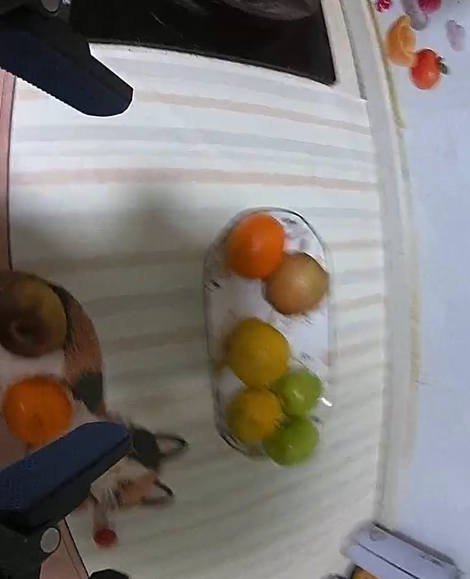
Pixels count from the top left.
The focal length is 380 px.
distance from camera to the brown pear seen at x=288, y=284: 0.367 m
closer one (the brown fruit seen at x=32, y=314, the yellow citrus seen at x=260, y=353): The brown fruit
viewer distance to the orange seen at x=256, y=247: 0.341 m
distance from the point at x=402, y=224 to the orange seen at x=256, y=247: 0.265 m
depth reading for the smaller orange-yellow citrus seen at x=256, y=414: 0.356 m
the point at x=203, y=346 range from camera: 0.390 m
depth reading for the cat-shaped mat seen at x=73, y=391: 0.325 m
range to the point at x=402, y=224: 0.485 m
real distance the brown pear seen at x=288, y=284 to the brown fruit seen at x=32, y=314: 0.238 m
